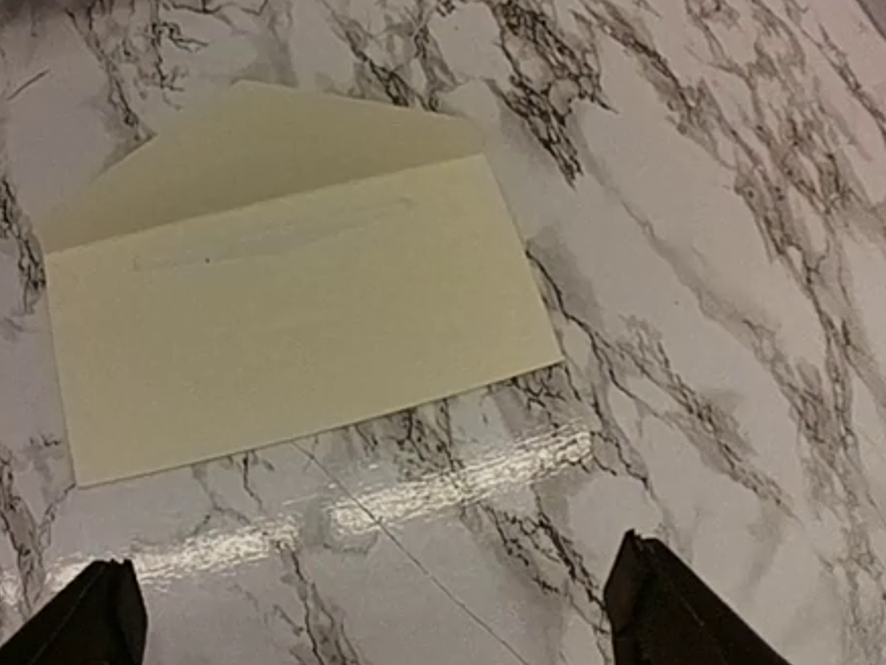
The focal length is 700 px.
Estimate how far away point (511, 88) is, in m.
0.36
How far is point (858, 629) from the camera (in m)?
0.25
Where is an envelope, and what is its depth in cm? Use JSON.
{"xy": [301, 265], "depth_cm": 31.5}
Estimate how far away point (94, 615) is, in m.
0.08
